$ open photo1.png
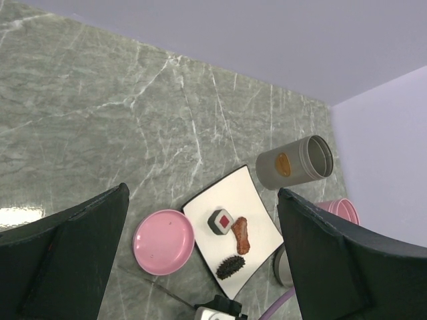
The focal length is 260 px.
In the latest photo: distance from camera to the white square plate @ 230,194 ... 59.1 centimetres
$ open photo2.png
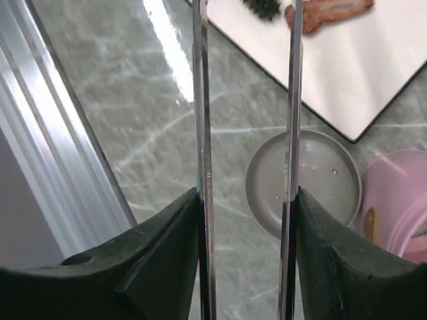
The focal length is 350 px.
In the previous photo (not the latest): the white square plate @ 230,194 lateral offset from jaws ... right: 4.3 centimetres
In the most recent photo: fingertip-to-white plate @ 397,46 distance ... 24.5 centimetres
